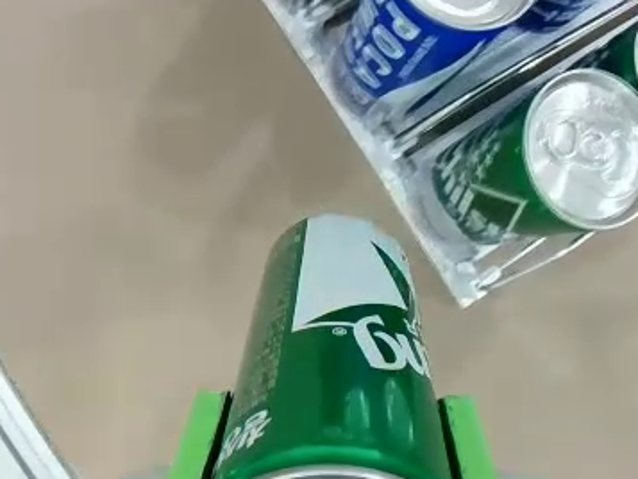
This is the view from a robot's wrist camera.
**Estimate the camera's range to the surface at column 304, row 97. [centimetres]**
About 32.9 centimetres.

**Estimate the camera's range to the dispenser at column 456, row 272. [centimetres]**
About 32.5 centimetres.

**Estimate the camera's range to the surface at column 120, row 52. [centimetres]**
About 32.0 centimetres.

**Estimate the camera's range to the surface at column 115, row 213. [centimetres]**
About 31.6 centimetres.

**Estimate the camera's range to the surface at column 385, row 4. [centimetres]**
About 20.7 centimetres.

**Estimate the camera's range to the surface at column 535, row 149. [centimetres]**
About 19.3 centimetres.

